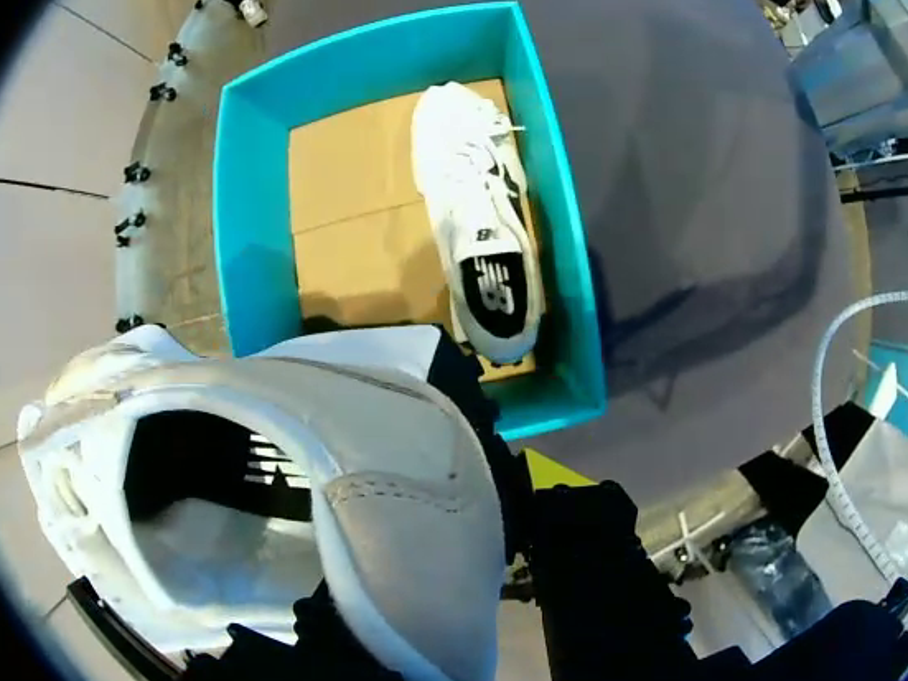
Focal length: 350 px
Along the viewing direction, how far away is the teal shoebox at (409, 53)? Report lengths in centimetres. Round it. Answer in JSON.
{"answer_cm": 27}
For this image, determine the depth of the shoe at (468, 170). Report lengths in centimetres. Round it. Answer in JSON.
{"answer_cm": 28}
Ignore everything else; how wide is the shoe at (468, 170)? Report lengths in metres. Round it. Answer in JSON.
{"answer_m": 0.07}
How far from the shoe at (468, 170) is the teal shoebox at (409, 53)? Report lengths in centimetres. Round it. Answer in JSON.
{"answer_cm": 15}
